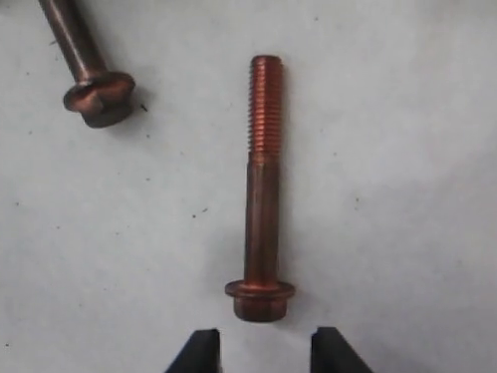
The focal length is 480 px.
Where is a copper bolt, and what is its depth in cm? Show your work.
Pixel: (261, 296)
Endpoints: (259, 56), (259, 321)
Span in pixels = 321 - 56 = 265 px
Actual span: about 7.2 cm
Distance = focal length * actual span / span in pixels = 480 * 7.2 / 265 = 13.0 cm
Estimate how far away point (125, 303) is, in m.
0.155
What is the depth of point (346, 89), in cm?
13.7
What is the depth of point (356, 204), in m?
0.141
